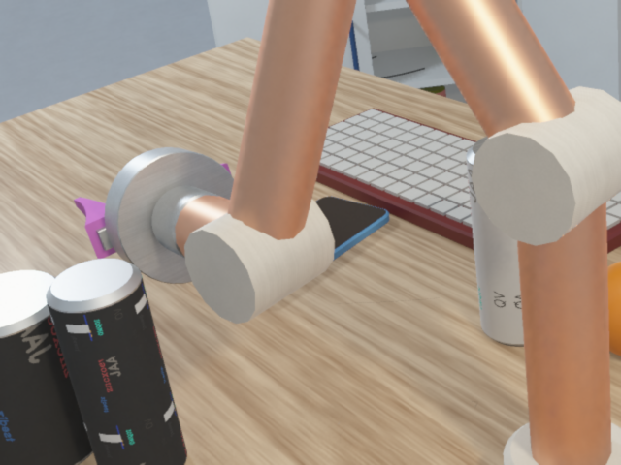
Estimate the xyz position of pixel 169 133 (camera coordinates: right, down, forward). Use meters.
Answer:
(-0.152, -0.107, 1.134)

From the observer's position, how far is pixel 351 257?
0.83 metres

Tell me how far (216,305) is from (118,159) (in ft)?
1.89

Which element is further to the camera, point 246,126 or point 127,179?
point 127,179

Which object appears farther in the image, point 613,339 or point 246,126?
point 613,339

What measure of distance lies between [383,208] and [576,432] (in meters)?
0.40

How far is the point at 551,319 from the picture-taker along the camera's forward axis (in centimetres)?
48.7

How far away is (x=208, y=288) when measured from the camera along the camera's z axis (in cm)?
54.1

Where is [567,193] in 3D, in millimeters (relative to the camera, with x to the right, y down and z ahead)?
(106, -16, 437)

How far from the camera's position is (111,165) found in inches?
42.43

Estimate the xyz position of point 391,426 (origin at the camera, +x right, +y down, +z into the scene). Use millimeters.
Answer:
(49, 118, 639)

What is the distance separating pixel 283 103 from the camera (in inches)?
19.54

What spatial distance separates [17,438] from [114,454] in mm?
66

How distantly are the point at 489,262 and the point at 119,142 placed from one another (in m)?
0.57

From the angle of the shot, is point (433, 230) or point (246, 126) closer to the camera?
point (246, 126)

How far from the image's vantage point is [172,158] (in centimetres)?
63.2

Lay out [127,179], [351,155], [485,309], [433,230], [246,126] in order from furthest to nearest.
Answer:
[351,155]
[433,230]
[485,309]
[127,179]
[246,126]

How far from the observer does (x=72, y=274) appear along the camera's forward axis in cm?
58.5

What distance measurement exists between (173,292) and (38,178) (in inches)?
12.52

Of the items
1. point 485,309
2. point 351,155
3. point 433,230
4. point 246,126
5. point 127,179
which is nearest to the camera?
point 246,126

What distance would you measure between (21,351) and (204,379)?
14.9cm

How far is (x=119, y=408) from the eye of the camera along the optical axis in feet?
1.92

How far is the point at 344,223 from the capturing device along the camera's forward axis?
2.846 ft
